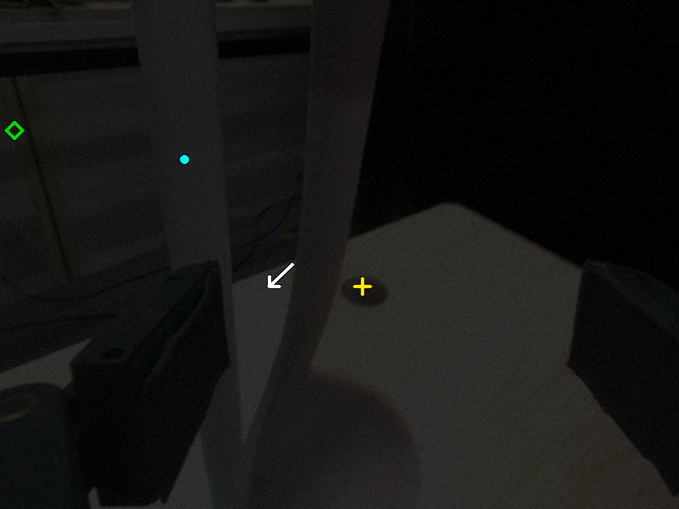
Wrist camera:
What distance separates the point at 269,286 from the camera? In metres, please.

~0.501 metres.

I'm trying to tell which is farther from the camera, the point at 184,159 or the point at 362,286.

The point at 362,286.

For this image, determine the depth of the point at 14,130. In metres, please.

~1.195 metres.

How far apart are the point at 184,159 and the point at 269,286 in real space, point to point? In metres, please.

~0.372 metres.

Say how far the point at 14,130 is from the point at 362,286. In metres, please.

~1.113 metres.

